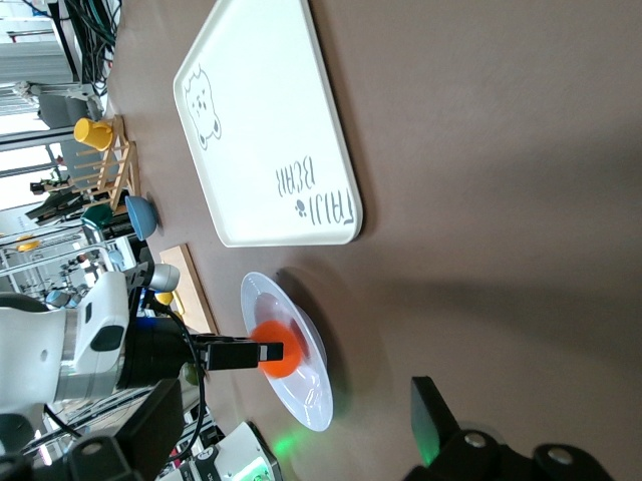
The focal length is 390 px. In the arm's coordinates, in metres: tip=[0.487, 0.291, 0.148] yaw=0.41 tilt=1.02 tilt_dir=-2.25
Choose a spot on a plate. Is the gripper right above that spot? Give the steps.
Plate: pixel (304, 391)
Where the gripper would land: (505, 266)
Gap right in the image ≈ -0.206 m
Gap up in the image ≈ -0.303 m
Image right, in the arm's axes = (cos(yaw), sin(yaw)) = (cos(0.41), sin(0.41)) = (0.917, 0.399)
Image up, in the arm's axes = (-sin(yaw), cos(yaw)) = (-0.399, 0.917)
Move = gap right × image right + gap up × image up = -0.206 × (0.917, 0.399) + (-0.303) × (-0.399, 0.917) = (-0.068, -0.360) m
New position = tip + move = (0.487, 0.291) + (-0.068, -0.360) = (0.419, -0.069) m
Distance to move = √((-0.068)² + (-0.360)²) = 0.366 m
Lined up (within 0.02 m)? 0.366 ≥ 0.02, so no
